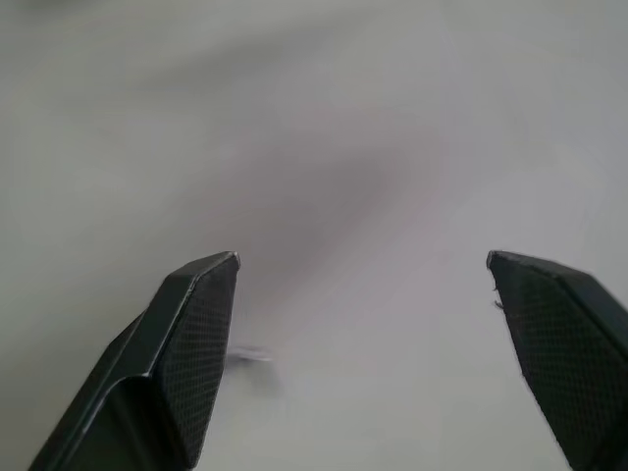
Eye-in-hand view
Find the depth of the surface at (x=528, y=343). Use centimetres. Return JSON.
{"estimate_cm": 8.4}
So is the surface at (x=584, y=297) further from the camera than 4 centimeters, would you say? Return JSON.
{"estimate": true}
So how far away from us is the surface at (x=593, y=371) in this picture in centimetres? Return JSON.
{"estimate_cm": 6.3}
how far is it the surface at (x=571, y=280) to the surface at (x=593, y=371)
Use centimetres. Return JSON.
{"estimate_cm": 1.7}
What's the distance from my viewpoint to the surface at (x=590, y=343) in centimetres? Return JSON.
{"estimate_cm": 6.4}
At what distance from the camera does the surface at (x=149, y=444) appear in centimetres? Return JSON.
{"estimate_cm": 6.0}
